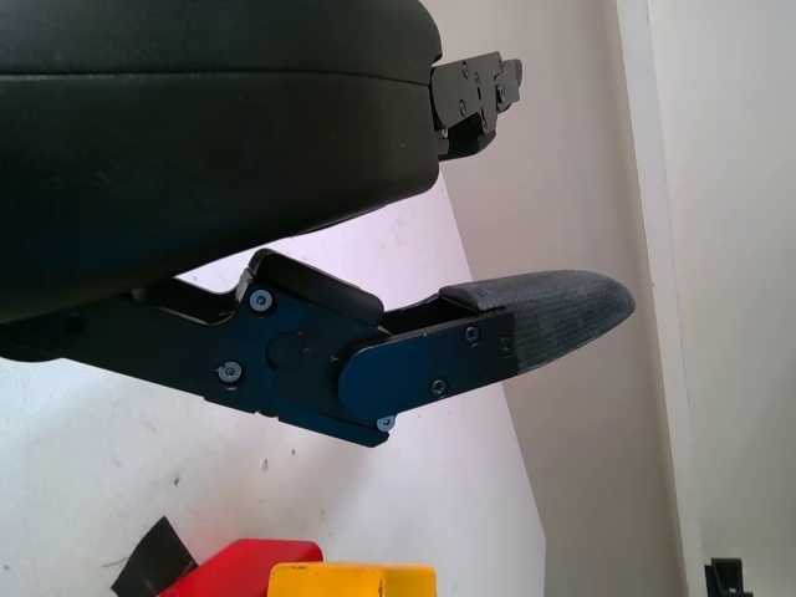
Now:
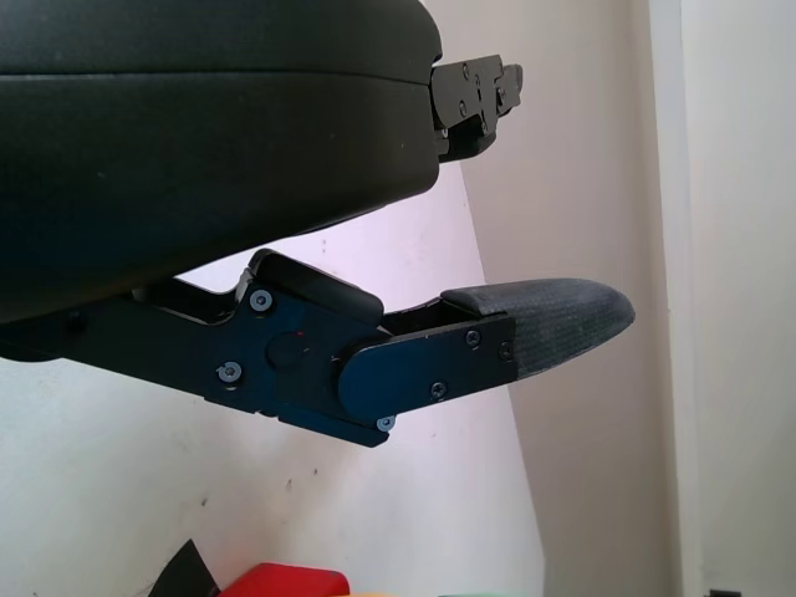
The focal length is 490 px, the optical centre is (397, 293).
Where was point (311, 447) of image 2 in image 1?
[287, 428]
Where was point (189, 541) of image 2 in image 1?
[163, 518]
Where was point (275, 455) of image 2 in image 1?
[249, 437]
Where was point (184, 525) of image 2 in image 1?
[157, 503]
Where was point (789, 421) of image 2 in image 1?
[777, 387]
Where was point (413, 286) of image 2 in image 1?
[391, 272]
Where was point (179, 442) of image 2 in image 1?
[148, 424]
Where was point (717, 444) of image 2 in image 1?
[708, 414]
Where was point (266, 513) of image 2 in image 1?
[243, 492]
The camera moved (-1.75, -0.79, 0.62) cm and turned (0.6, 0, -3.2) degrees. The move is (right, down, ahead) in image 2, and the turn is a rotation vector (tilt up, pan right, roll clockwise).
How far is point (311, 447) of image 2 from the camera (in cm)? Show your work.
Match in image 1: (287, 428)
Lens distortion: small
Without the rotation = (287, 428) rotated by (-0.6, 0, 3.2) degrees = (279, 427)
Parallax in x = 279 - 311 = -32 px
Pixels from centre = 279 - 397 = -118 px
Depth = (focal length * move right - pixels from centre * move ahead) / parallax = (490 * (-1.75) - (-118) * 0.62) / (-32) = (-857.5 - (-73.16)) / (-32) = -784.34 / (-32) = 24.5 cm
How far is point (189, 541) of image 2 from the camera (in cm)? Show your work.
Match in image 1: (163, 518)
Lens distortion: small
Without the rotation = (163, 518) rotated by (-0.6, 0, 3.2) degrees = (149, 511)
Parallax in x = 149 - 189 = -40 px
Pixels from centre = 149 - 397 = -248 px
Depth = (focal length * move right - pixels from centre * move ahead) / parallax = (490 * (-1.75) - (-248) * 0.62) / (-40) = (-857.5 - (-153.76)) / (-40) = -703.74 / (-40) = 17.6 cm
